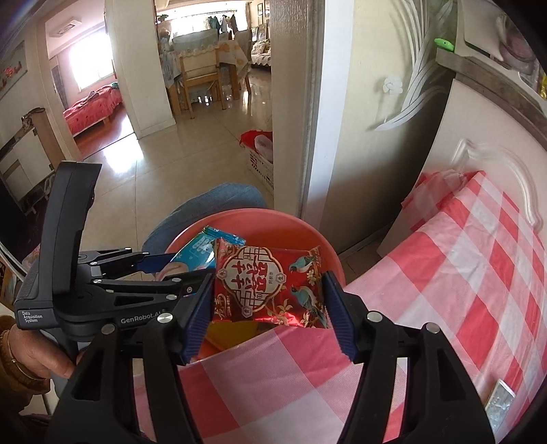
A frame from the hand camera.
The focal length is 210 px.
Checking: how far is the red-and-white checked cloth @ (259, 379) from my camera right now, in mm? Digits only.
108
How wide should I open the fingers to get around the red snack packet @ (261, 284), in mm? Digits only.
57
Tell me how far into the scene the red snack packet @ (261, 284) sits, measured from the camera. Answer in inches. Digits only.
4.3
